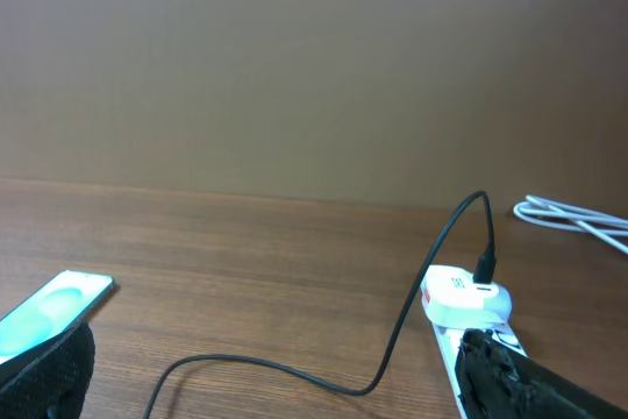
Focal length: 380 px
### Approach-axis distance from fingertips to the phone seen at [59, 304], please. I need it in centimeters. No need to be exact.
23 centimeters

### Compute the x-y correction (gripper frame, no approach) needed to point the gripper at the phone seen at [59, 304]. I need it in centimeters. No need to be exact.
22 centimeters left / 17 centimeters down

